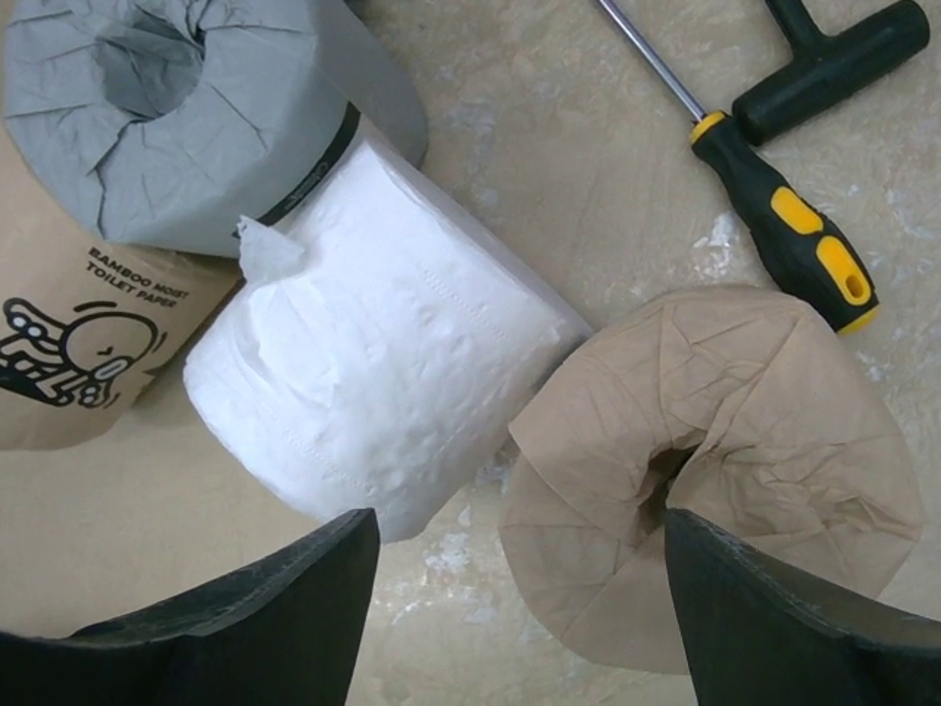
If the robot kept only the right half of the image, would the tan-wrapped roll at (721, 383) still be visible?
Answer:
yes
Viewed from the camera, which direction does the tan-wrapped roll at (721, 383) move if it trades places with the printed tan roll at (46, 316): left or right?
Answer:
left
In a 1x2 grid whose cells are indexed by decreasing x, which cell contains the printed tan roll at (46, 316), column 0 or column 1?
Answer:
column 1
